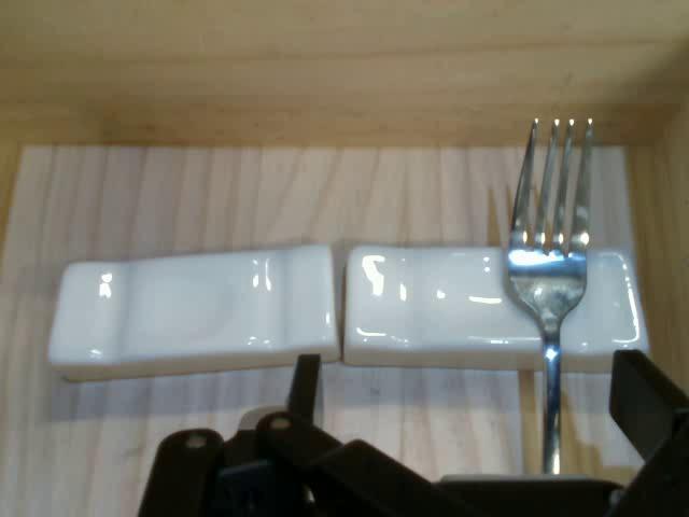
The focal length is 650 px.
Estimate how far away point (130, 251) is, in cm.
27.1
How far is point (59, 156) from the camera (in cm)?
28.7
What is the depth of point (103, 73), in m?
0.239
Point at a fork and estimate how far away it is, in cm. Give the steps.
Pixel: (546, 274)
Edges: (514, 293), (581, 296)
Span in the image = √((581 − 514)² + (296 − 293)²) = 67 px
True span ≈ 2.3 cm
Depth = focal length × true span ÷ span in the image = 650 × 2.3 ÷ 67 = 22.3 cm
